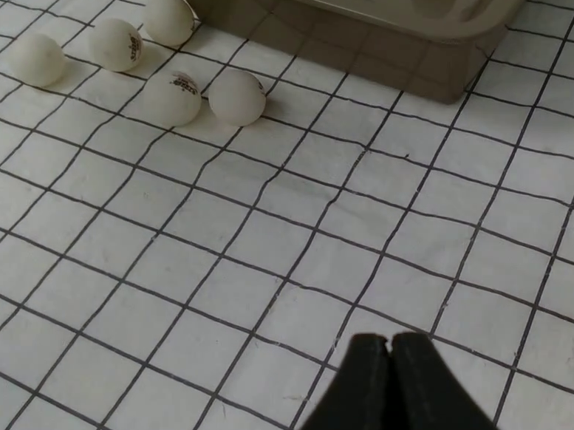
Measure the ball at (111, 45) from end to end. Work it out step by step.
Physical size: about 4.0 cm
Edge pixels: (89, 45), (142, 45)
Apparent size = 142 - 89 = 53 px
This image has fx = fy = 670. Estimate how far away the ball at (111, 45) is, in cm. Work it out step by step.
Depth = focal length * physical size / apparent size = 670 * 4.0 / 53 = 50.6 cm
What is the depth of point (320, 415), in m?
0.087
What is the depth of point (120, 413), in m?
0.376
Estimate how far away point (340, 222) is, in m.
0.444
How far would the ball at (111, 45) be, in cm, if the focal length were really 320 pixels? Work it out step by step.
Depth = focal length * physical size / apparent size = 320 * 4.0 / 53 = 24.2 cm
